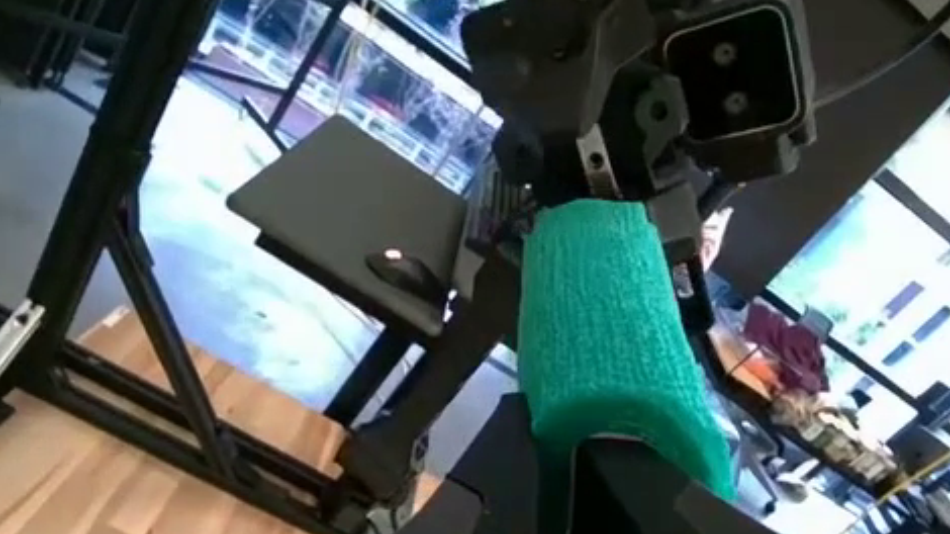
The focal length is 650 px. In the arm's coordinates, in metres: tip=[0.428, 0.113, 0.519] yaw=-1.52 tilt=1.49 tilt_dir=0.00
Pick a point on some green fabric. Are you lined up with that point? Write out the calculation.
Green fabric: pixel (611, 381)
Spot straight below the gripper: (554, 422)
Offset right in the image ≈ -0.004 m
Offset up in the image ≈ -0.011 m (as if seen from straight overhead; perspective puts the point's pixel above the landing spot)
Image right, in the arm's axes = (cos(yaw), sin(yaw)) = (cos(-1.52), sin(-1.52)) = (0.051, -0.999)
Image up, in the arm's axes = (-sin(yaw), cos(yaw)) = (0.999, 0.051)
Move = offset right · image right + offset up · image up = -0.004 · (0.051, -0.999) + (-0.011) · (0.999, 0.051) = (-0.011, 0.003) m
Target = tip + move = (0.428, 0.113) + (-0.011, 0.003) = (0.417, 0.116) m
Length of the move = √((-0.011)² + 0.003²) = 0.011 m
Lined up (within 0.02 m)? 0.011 < 0.02, so yes
